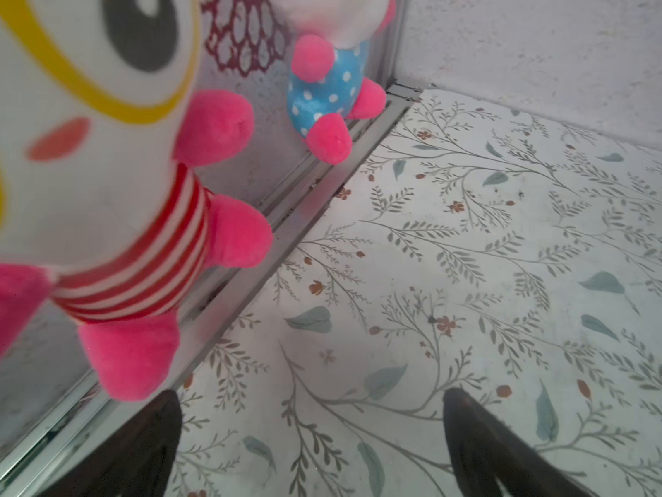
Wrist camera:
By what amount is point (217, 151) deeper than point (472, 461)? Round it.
0.04 m.
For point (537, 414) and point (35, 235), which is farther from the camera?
Point (537, 414).
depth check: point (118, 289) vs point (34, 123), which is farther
Point (118, 289).
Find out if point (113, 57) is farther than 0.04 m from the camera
Yes.
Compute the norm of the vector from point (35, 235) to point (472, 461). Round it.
0.13 m.
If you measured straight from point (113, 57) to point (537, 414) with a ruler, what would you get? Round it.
0.25 m.
